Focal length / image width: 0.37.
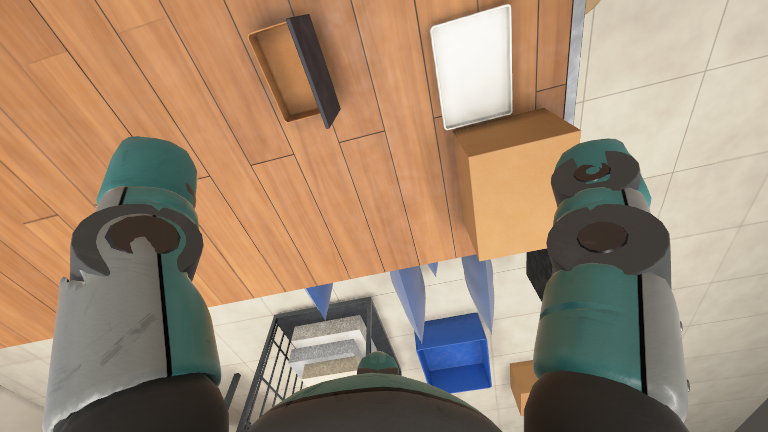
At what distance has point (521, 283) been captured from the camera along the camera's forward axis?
245.5 cm

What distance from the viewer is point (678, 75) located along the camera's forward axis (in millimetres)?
1583

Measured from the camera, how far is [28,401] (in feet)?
10.960

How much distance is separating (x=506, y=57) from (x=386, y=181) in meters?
0.396

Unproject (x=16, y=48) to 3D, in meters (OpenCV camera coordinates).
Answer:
(-0.763, -0.348, 0.633)

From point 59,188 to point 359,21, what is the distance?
90.5 centimetres

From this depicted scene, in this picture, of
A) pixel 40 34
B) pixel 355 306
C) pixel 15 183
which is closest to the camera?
pixel 40 34

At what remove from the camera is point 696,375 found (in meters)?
3.355

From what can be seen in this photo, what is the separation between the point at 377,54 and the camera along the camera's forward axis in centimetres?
65.3

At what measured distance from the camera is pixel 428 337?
2.568 meters

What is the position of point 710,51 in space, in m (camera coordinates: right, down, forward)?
(1.630, -0.821, 1.523)

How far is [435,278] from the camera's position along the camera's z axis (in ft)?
7.878

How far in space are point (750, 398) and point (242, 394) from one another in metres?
6.029

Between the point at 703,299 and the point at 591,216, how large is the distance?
3.772 meters

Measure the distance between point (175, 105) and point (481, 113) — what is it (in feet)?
2.342

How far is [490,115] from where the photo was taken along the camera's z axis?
0.727 meters

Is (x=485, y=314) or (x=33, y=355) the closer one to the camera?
(x=485, y=314)

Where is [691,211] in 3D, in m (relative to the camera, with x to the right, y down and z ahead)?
(2.100, -0.031, 2.083)

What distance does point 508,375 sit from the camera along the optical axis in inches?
128.72

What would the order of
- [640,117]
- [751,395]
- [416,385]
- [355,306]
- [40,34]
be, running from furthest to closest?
1. [751,395]
2. [355,306]
3. [640,117]
4. [40,34]
5. [416,385]

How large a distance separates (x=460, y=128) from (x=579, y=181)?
707mm

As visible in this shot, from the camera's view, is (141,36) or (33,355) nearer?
(141,36)

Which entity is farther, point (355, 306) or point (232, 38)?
point (355, 306)
